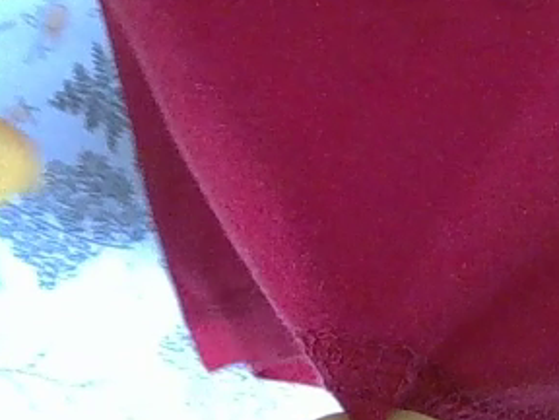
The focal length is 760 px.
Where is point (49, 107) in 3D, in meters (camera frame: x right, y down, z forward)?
(-0.095, -0.043, 0.325)

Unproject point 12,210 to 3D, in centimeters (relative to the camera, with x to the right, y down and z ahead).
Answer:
(-11.0, 0.0, 32.9)

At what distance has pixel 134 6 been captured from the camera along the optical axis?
27.8 cm

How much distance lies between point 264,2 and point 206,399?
0.474 feet

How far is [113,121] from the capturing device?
311 mm

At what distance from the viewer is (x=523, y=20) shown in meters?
0.233

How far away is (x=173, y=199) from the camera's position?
0.293 m

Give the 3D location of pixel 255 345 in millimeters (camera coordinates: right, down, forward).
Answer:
(-8, 48, 278)

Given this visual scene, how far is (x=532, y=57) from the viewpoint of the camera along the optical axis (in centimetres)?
22.8

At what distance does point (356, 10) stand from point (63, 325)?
0.170 m

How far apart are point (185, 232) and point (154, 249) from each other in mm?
16

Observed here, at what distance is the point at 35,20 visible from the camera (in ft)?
1.087

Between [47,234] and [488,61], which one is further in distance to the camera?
[47,234]

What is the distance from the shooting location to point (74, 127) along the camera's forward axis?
0.319 metres

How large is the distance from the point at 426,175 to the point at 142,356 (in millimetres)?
135

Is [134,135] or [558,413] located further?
[134,135]

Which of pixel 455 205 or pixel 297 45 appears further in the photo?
pixel 297 45

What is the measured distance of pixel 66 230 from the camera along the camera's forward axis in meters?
0.317

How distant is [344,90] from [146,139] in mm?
91

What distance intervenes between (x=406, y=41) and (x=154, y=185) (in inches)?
4.45

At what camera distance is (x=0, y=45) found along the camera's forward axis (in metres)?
0.338

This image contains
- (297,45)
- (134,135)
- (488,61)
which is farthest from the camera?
(134,135)

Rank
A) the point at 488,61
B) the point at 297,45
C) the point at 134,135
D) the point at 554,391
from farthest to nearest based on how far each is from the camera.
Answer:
the point at 134,135 → the point at 297,45 → the point at 488,61 → the point at 554,391
